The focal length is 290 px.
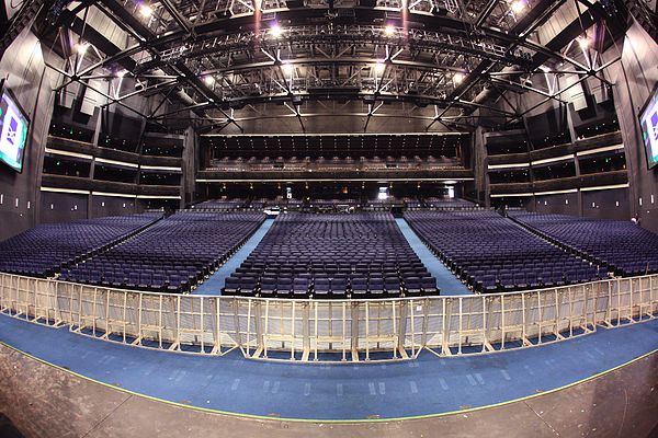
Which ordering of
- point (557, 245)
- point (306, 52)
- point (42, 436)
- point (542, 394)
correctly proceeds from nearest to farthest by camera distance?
point (42, 436), point (542, 394), point (557, 245), point (306, 52)

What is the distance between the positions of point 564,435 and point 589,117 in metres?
30.4

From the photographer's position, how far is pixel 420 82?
3077cm

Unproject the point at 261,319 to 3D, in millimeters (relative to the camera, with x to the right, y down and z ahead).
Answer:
(-1421, 2114, 6137)

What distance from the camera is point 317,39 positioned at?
664 inches

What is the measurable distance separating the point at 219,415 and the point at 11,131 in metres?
20.9

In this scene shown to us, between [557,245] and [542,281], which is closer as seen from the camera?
[542,281]

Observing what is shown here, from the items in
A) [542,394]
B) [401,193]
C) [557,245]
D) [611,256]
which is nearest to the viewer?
[542,394]

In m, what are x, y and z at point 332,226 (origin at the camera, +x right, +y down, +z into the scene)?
(0.27, 0.50, 20.59)

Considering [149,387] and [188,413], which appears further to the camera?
[149,387]

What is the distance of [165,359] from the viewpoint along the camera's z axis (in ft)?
19.3

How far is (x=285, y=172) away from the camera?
35.2 metres

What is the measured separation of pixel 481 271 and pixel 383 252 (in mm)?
3952

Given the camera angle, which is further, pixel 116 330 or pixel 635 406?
pixel 116 330

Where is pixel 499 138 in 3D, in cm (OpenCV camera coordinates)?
(1894, -895, 3234)

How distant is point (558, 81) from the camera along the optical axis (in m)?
25.1

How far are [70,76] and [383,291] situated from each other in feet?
80.9

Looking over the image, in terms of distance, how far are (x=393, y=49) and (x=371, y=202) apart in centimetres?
1867

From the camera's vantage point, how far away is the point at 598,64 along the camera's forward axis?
21719 mm

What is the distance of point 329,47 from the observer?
24.5 metres

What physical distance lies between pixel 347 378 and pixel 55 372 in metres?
4.97

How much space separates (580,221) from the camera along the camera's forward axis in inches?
849

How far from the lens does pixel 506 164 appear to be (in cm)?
3219
